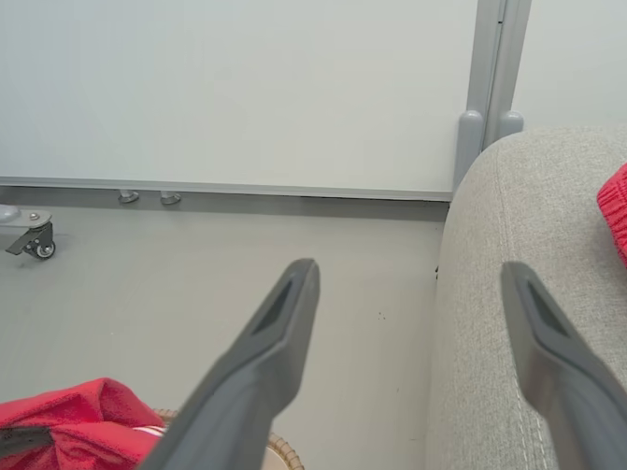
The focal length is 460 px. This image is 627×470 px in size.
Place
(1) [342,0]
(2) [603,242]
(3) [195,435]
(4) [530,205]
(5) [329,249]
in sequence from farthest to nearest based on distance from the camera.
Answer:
(5) [329,249], (1) [342,0], (4) [530,205], (2) [603,242], (3) [195,435]

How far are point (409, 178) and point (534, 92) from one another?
25.8 centimetres

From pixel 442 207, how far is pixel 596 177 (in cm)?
58.5

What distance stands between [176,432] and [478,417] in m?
0.211

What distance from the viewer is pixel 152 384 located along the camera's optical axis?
0.656 meters

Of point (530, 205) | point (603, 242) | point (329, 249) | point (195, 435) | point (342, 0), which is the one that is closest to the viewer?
point (195, 435)

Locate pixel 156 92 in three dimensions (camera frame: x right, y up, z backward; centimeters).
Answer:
(-26.0, 24.1, -82.0)

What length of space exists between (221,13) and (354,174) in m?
0.331

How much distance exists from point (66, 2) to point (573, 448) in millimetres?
896

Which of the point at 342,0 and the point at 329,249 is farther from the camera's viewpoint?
the point at 329,249

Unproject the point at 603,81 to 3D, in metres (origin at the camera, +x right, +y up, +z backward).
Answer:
(0.453, 0.243, -0.654)

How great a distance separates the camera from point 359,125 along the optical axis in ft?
2.570

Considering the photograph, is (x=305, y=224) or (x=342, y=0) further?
(x=305, y=224)

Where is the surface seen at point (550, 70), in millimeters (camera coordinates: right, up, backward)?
(368, 259, -664)

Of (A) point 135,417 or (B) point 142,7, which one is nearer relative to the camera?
(A) point 135,417

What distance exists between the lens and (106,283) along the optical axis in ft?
2.724

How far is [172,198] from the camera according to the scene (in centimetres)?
102.5

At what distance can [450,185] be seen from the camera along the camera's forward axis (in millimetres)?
817

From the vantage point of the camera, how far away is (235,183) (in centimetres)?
90.2

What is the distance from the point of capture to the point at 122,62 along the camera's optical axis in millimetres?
799

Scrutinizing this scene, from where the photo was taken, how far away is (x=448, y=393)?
0.287 meters

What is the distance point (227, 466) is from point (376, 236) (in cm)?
80.0

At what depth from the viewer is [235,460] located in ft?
0.228
